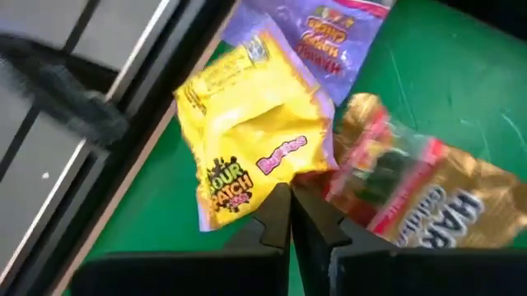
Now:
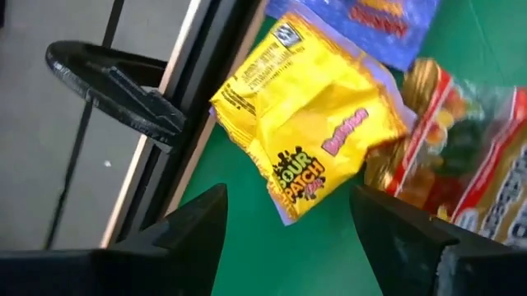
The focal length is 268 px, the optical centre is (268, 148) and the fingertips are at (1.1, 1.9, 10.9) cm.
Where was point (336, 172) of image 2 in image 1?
[263, 191]
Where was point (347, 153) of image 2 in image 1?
[278, 175]
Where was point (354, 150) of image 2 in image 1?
[285, 173]
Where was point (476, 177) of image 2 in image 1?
[389, 206]
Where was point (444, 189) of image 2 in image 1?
[361, 213]
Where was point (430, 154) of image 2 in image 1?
[356, 179]
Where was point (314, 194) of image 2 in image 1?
[237, 207]
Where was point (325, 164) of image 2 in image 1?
[255, 180]
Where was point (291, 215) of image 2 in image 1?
[211, 223]
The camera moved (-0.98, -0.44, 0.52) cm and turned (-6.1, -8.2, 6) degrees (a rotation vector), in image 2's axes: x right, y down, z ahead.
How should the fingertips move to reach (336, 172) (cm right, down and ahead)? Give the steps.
Match in image 1: (263, 191)
Lens distortion: small
Corrected for the turn = (263, 191) rotated by (6.1, 8.2, -6) degrees = (304, 161)
Shift in x = 304 - 336 = -32 px
Pixels from centre = 304 - 268 = 36 px
Depth = (focal length × move right - pixels from centre × move ahead) / shift = (268 × (-0.98) - 36 × 0.52) / (-32) = (-262.64 - 18.72) / (-32) = -281.36 / (-32) = 8.8 cm
Right of the camera = (x - centre x) × depth / focal length = (336 - 268) × 8.8 / 268 = 2.2 cm
Down from the camera = (y - centre y) × depth / focal length = (172 - 148) × 8.8 / 268 = 0.8 cm
From the fingertips = (right, down, depth) - fingertips = (2.2, 0.8, 8.8) - (1.1, 1.9, 10.9) = (1.1, -1.1, -2.1) cm
Between the fingers? maybe
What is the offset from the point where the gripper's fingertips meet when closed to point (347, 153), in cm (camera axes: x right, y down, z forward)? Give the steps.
Match in image 1: (278, 175)
Lens distortion: small
Corrected for the turn = (278, 175) rotated by (6.1, 8.2, -6) degrees = (318, 143)
Shift in x = 318 - 347 = -29 px
Pixels from centre = 318 - 268 = 50 px
Depth = (focal length × move right - pixels from centre × move ahead) / shift = (268 × (-0.98) - 50 × 0.52) / (-29) = (-262.64 - 26) / (-29) = -288.64 / (-29) = 10.0 cm
Right of the camera = (x - centre x) × depth / focal length = (347 - 268) × 10.0 / 268 = 2.9 cm
Down from the camera = (y - centre y) × depth / focal length = (153 - 148) × 10.0 / 268 = 0.2 cm
From the fingertips = (right, down, depth) - fingertips = (2.9, 0.2, 10.0) - (1.1, 1.9, 10.9) = (1.8, -1.7, -0.9) cm
Between the fingers? no
